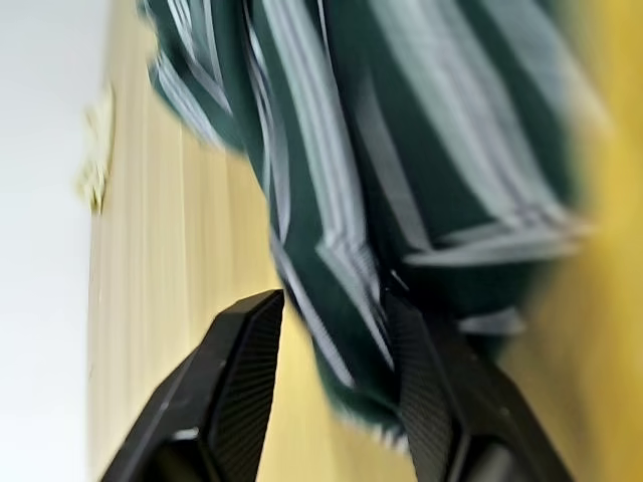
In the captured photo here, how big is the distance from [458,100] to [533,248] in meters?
0.04

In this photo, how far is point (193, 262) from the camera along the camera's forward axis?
23.4 cm

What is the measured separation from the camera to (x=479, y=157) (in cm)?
8.3

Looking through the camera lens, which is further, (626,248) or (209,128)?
(209,128)

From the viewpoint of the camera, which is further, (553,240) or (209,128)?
(209,128)

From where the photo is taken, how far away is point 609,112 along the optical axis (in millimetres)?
76

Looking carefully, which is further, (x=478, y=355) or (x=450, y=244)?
(x=450, y=244)

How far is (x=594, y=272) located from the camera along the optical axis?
7.8cm

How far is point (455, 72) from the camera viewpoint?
86 millimetres

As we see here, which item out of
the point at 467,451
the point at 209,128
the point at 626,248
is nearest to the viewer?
the point at 467,451

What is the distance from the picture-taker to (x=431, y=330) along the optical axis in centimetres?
6.7

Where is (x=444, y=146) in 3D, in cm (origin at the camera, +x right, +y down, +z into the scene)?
(3.4, -3.3, 8.7)

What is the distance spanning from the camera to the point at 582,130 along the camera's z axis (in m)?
0.08

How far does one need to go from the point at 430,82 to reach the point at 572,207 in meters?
0.05

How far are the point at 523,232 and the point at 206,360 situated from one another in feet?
0.27

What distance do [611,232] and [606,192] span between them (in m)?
0.01

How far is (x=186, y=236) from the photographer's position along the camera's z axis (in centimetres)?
24.7

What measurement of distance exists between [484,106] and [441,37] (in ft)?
0.08

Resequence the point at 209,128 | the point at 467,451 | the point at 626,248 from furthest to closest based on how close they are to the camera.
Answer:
the point at 209,128
the point at 626,248
the point at 467,451

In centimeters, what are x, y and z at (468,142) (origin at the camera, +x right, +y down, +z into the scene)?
(3.9, -3.3, 8.4)

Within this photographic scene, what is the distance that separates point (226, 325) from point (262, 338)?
1.0 cm

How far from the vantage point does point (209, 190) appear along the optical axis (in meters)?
0.22

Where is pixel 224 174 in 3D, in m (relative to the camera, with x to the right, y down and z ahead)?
(-0.067, -0.057, 0.200)
